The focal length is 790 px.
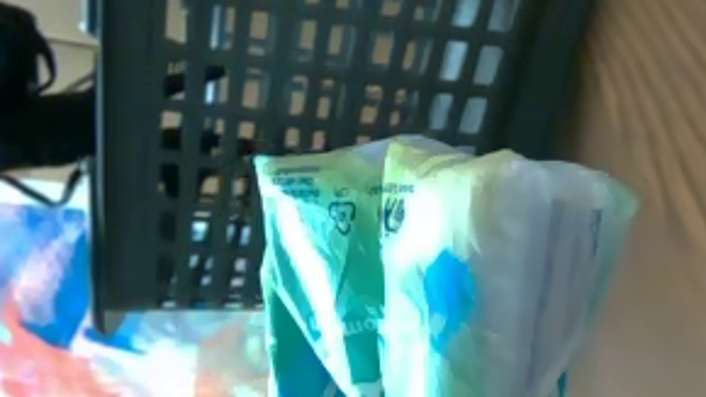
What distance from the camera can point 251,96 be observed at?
0.483 metres

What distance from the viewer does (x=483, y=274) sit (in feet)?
0.262

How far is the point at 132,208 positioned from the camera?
514mm

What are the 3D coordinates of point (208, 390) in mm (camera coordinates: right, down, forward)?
(-217, 295, 1250)

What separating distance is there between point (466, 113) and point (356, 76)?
7.3cm

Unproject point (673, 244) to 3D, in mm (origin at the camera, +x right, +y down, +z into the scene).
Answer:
(135, 20, 319)

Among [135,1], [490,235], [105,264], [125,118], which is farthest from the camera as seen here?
[105,264]

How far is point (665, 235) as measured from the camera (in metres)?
0.327

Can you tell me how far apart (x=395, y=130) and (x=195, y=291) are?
185 mm

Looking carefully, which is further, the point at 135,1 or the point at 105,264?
the point at 105,264

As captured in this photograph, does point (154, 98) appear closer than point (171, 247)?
Yes

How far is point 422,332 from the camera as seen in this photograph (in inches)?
3.29

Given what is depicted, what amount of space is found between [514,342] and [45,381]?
126.7cm

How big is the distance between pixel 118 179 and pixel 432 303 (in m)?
0.442

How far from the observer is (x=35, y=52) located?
64.6 centimetres

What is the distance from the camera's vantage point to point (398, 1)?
1.486ft

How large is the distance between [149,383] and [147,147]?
82.9cm

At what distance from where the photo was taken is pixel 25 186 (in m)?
0.644

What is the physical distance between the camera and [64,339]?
119.1 centimetres

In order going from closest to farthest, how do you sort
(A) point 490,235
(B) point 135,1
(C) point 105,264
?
(A) point 490,235 → (B) point 135,1 → (C) point 105,264

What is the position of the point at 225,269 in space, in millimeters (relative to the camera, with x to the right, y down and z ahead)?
(-86, 48, 560)

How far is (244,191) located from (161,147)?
59 millimetres

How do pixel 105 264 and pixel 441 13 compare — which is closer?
pixel 441 13
